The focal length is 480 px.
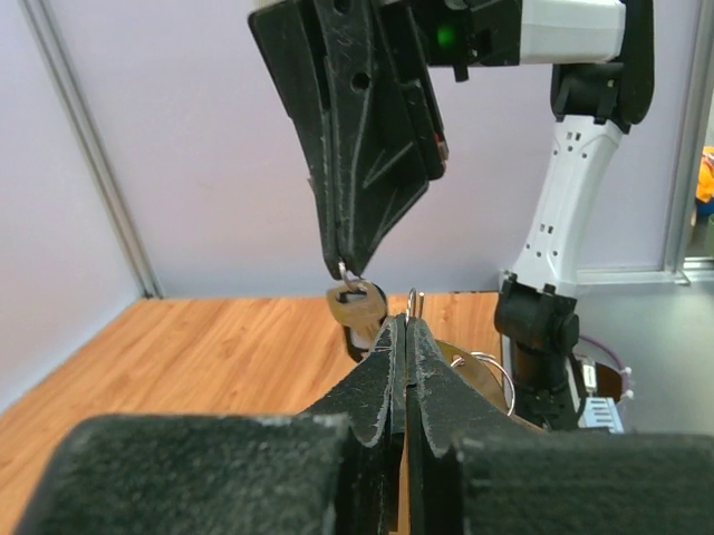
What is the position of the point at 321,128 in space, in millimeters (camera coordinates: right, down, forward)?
(-15, -60, 211)

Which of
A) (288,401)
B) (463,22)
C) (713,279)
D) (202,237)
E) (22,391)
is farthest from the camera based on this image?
(202,237)

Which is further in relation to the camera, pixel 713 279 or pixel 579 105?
pixel 713 279

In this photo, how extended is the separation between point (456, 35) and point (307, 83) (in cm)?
15.0

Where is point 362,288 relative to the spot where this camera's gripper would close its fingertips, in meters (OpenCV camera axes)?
(-0.012, -0.010, 0.057)

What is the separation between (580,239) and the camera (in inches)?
19.99

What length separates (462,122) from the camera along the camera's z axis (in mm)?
763

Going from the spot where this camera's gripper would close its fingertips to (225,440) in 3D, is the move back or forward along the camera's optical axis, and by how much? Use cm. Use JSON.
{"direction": "back", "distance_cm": 11.4}

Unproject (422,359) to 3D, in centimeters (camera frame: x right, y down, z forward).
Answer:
(1.5, 2.0, 10.5)

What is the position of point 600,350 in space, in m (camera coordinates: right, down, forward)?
(0.334, 0.114, 0.627)

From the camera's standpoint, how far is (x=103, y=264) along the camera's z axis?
3.165 ft

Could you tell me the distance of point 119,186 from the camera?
0.977m

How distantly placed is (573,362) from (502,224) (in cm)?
30.3

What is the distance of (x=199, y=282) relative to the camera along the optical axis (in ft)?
3.425

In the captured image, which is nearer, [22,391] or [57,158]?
[22,391]

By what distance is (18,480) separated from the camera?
614 millimetres

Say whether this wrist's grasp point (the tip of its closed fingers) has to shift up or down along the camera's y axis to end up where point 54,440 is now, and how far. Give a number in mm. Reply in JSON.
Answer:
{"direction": "down", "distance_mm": 208}

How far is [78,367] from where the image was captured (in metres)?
0.820

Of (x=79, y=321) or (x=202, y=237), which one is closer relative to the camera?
(x=79, y=321)

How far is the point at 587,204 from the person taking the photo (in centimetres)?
49.8

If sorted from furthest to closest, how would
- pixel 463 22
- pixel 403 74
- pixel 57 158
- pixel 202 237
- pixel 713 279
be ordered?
pixel 202 237
pixel 57 158
pixel 713 279
pixel 463 22
pixel 403 74

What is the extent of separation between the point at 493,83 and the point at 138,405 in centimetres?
70.0

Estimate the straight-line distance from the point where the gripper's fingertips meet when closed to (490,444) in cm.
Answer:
11.7

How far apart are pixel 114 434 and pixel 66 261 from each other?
3.212ft

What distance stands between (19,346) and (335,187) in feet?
2.619

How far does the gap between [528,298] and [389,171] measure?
35.4 cm

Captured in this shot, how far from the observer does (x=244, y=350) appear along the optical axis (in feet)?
2.568
